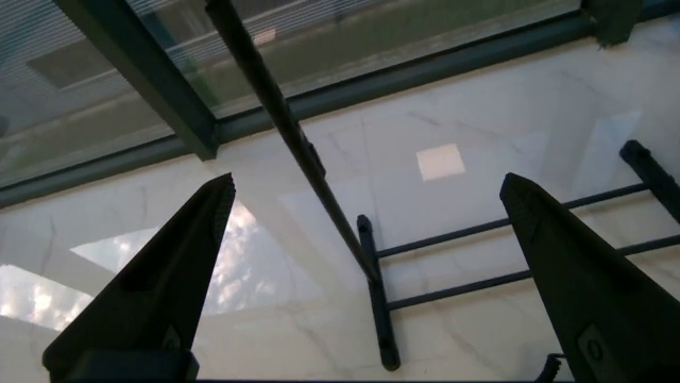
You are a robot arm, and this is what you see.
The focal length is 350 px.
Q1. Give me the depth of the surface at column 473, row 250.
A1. The surface at column 473, row 250 sits 85.7 cm from the camera.

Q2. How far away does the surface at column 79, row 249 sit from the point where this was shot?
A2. Relative to the camera, the surface at column 79, row 249 sits at a depth of 128.0 cm.

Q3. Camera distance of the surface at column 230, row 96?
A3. The camera's distance to the surface at column 230, row 96 comes out to 131.5 cm.

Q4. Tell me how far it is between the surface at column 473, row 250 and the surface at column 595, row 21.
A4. The surface at column 473, row 250 and the surface at column 595, row 21 sit about 91.2 cm from each other.

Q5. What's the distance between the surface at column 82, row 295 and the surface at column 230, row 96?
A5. The distance separating the surface at column 82, row 295 and the surface at column 230, row 96 is roughly 85.3 cm.

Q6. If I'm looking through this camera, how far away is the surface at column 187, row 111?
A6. From where the picture was taken, the surface at column 187, row 111 is about 122.4 cm away.

